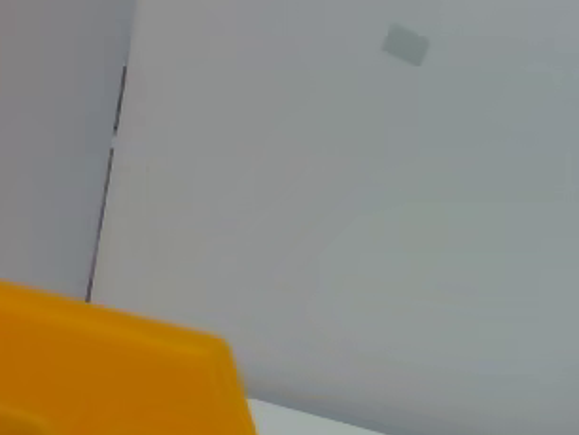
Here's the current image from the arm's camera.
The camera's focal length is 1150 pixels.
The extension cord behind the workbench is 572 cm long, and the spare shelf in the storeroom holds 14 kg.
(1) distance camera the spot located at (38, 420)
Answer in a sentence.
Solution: The spot located at (38, 420) lies at roughly 33.6cm from the camera.
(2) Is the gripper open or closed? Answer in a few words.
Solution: Can't tell from this view
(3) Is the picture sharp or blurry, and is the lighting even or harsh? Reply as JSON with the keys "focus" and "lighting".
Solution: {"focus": "blurry", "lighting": "even"}
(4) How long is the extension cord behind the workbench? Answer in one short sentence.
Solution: The extension cord is 572 cm long.
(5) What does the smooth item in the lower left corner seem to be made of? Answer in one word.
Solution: Plastic
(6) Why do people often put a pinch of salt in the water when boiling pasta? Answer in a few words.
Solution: To season the pasta
